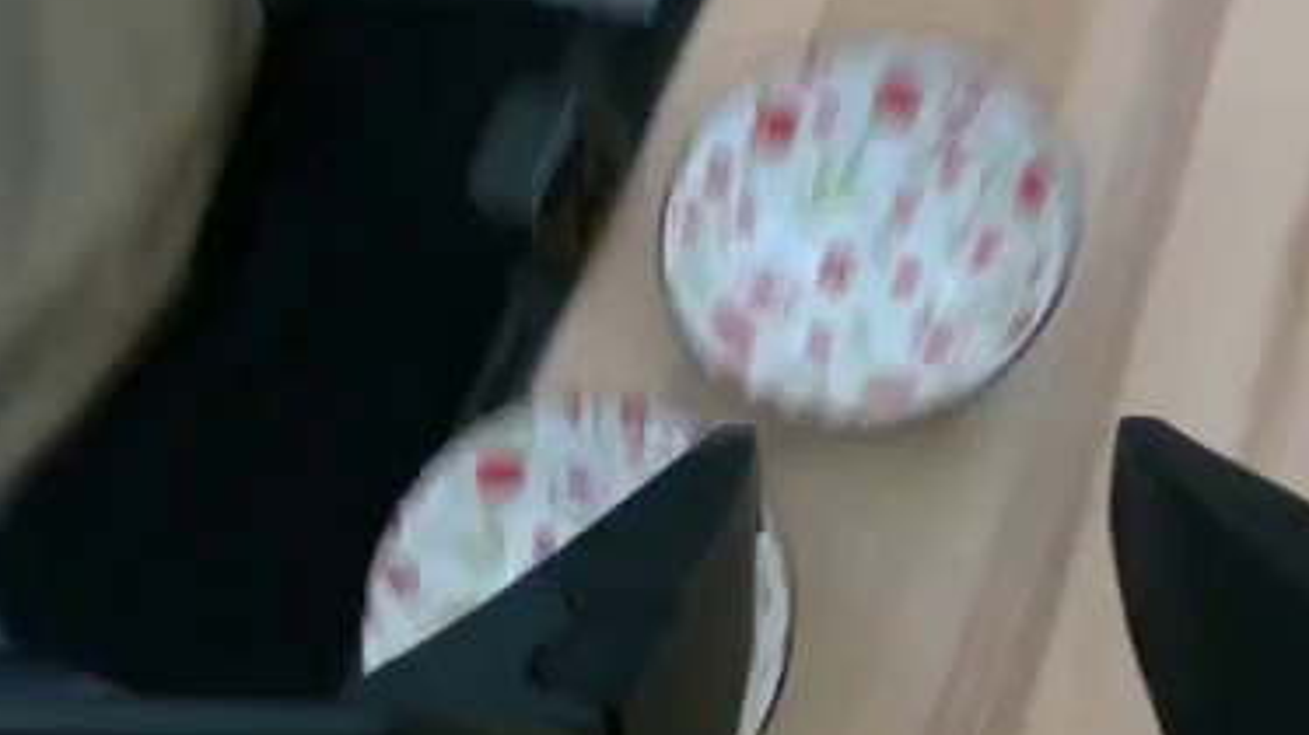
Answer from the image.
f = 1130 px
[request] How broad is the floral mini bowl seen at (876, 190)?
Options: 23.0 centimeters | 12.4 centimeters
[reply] 12.4 centimeters
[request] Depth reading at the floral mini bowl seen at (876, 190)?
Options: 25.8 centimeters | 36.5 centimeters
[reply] 36.5 centimeters
